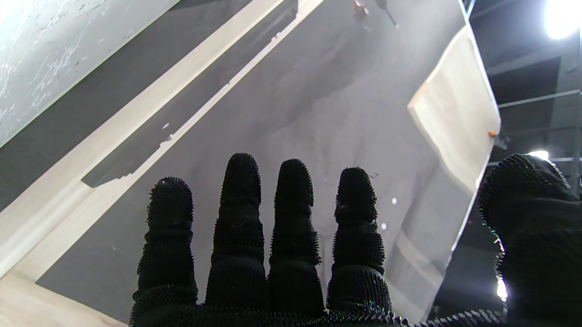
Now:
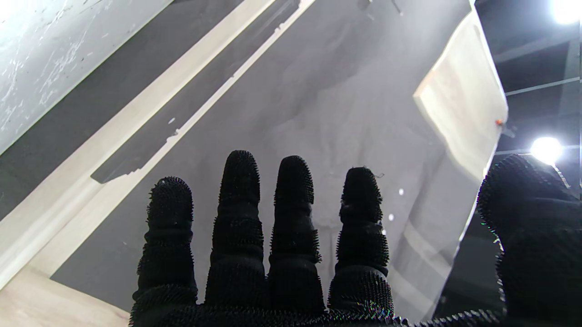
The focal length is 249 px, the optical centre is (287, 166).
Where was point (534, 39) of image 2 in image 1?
[526, 53]
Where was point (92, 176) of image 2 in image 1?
[82, 180]
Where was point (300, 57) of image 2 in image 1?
[296, 66]
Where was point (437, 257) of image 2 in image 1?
[429, 267]
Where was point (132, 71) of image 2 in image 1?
[127, 76]
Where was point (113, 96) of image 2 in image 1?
[107, 100]
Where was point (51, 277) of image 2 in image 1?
[36, 282]
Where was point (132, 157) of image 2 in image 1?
[124, 161]
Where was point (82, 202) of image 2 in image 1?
[71, 206]
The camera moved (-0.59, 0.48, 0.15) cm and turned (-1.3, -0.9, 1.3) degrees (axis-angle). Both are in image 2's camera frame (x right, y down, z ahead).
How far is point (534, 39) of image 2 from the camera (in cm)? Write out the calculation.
In image 1: (526, 53)
Lens distortion: too large to triangulate
Estimated depth ~ 265.2 cm
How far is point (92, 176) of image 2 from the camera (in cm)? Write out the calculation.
In image 1: (82, 180)
Lens distortion: small
Without the rotation = (82, 180) rotated by (1.3, 0.9, -1.3) degrees = (89, 179)
Shift in x = 89 - 92 = -3 px, too small to triangulate
Estimated depth ~ 39.1 cm
